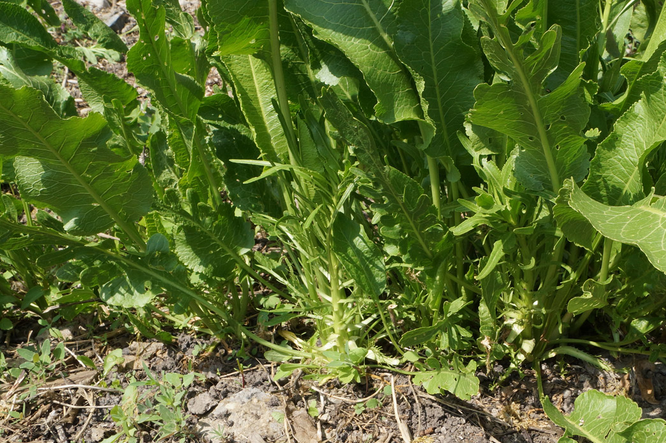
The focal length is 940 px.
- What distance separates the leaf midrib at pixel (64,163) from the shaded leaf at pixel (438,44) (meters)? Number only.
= 0.39
